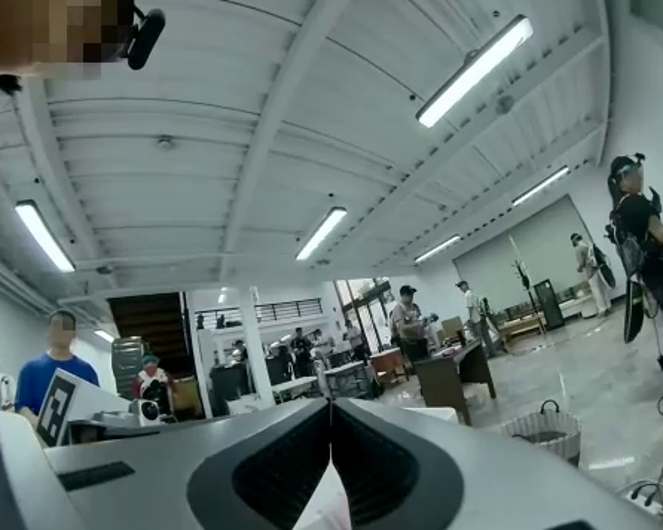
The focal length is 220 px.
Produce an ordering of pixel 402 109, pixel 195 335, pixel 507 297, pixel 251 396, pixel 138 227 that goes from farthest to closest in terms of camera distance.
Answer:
pixel 507 297, pixel 195 335, pixel 251 396, pixel 138 227, pixel 402 109

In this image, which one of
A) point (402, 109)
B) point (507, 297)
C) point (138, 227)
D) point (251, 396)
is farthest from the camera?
point (507, 297)

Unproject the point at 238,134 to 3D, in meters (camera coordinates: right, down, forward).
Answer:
(-0.793, -1.135, 1.729)

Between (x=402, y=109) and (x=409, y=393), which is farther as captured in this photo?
(x=409, y=393)

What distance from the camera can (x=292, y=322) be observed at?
4536 mm

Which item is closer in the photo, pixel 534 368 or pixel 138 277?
pixel 534 368

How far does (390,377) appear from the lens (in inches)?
179.02

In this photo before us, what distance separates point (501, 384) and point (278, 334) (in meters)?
3.960

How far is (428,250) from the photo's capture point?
477.0cm

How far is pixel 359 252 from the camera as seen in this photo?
15.072 ft

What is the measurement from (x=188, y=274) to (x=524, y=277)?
22.318 feet

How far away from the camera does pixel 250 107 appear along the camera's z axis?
5.076 ft

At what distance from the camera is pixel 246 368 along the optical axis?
358.4 centimetres

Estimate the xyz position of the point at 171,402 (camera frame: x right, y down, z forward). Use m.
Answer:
(-1.757, 1.458, 1.848)

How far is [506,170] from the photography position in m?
3.123

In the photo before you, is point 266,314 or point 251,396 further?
point 266,314

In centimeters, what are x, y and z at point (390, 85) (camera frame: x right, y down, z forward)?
(49.5, -155.1, 163.6)

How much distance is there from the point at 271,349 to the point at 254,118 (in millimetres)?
3863

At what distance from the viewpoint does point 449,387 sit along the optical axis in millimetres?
1834

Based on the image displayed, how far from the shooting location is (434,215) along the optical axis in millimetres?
4033

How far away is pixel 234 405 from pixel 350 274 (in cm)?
314.9

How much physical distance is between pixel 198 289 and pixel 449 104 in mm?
4091

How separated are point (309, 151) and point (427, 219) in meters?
2.902
